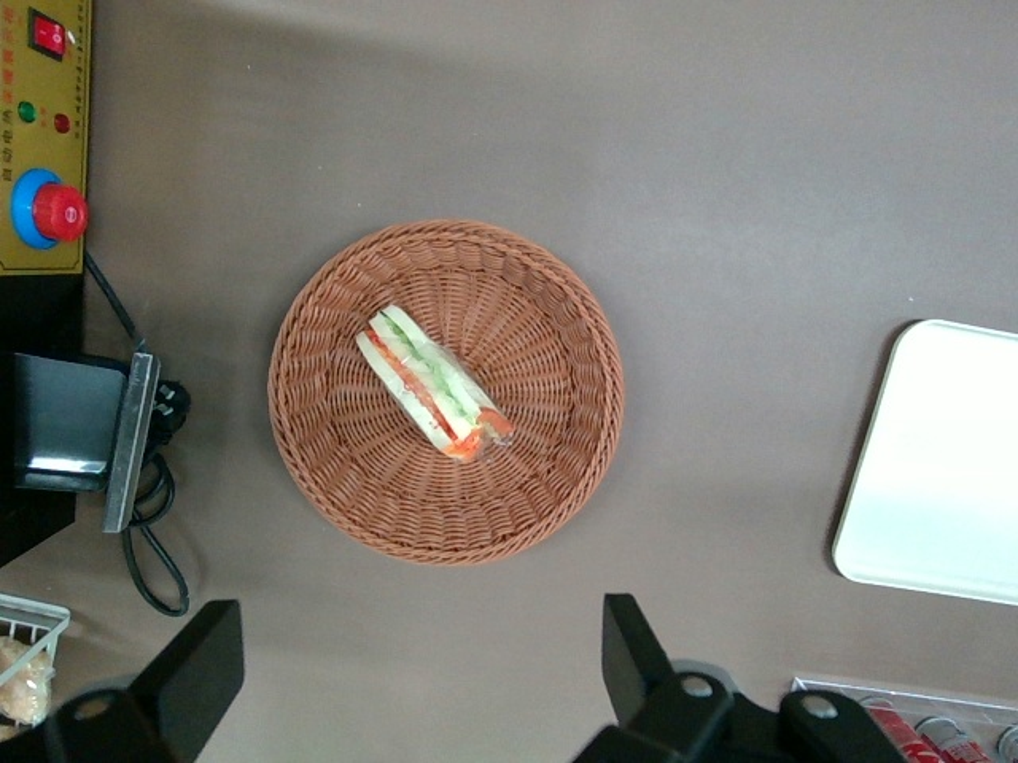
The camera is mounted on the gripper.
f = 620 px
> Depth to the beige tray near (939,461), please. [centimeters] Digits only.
59.5
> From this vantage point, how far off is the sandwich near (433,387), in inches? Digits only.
18.0
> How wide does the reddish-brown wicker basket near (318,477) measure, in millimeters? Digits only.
291
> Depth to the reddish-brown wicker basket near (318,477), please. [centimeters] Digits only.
52.8
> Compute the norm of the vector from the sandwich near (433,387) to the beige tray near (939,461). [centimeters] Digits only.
49.7
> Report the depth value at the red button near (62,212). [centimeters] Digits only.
45.0
